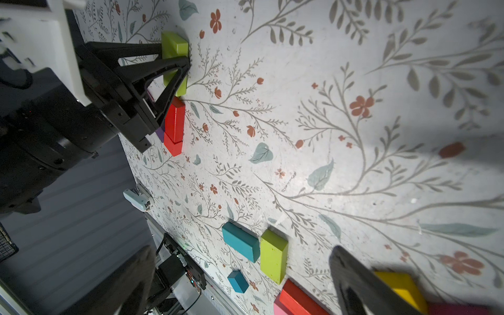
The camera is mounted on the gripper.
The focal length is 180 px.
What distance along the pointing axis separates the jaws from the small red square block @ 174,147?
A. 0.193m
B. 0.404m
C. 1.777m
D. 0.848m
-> A
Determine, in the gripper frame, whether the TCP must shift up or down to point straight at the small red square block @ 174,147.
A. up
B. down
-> B
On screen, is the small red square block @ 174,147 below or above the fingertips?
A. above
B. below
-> A
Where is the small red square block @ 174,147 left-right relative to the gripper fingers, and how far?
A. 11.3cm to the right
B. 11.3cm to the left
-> B
